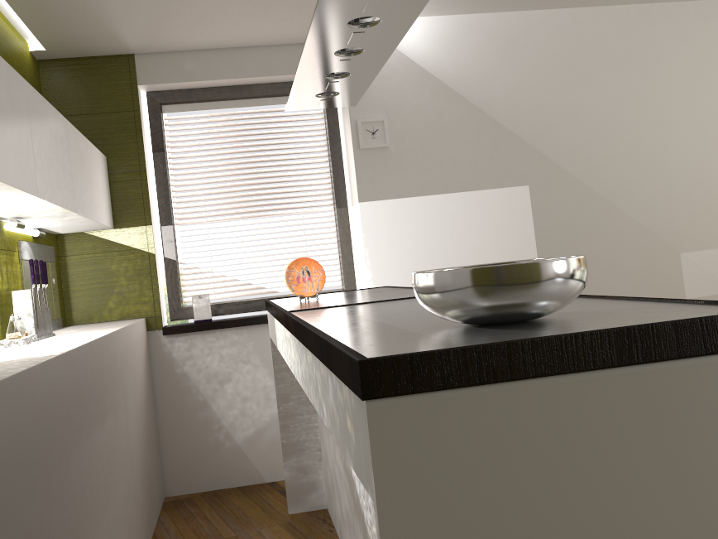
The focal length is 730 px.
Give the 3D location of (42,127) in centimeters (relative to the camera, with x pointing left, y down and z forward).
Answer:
(123, -55, 282)

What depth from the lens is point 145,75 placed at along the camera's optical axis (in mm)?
4383

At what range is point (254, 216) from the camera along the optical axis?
4670mm

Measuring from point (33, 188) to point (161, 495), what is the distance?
90.4 inches

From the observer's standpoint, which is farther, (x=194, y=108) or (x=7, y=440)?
(x=194, y=108)

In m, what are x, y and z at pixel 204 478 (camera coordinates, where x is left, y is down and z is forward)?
(0.93, 1.27, 4.41)

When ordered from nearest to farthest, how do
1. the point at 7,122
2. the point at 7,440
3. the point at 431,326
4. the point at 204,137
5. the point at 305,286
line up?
the point at 431,326, the point at 7,440, the point at 7,122, the point at 305,286, the point at 204,137

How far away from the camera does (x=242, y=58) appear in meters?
4.48

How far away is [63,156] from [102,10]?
3.10 ft

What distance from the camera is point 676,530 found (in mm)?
1039

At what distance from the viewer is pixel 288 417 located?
385 cm

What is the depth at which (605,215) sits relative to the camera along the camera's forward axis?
4747 mm

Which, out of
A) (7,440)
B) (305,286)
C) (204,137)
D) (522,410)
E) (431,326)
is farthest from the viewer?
(204,137)

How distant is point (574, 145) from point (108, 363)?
3182 millimetres

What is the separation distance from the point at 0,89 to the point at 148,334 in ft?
7.46

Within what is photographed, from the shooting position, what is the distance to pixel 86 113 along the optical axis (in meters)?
4.32

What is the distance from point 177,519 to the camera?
3934 millimetres

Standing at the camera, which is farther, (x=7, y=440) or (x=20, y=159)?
(x=20, y=159)

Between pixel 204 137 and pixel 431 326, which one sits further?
pixel 204 137

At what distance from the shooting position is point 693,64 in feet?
16.0

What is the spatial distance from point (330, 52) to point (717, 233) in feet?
11.3

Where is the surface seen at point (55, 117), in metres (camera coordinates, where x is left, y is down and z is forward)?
(1.29, -0.65, 3.07)

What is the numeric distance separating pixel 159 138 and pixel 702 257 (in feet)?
11.7
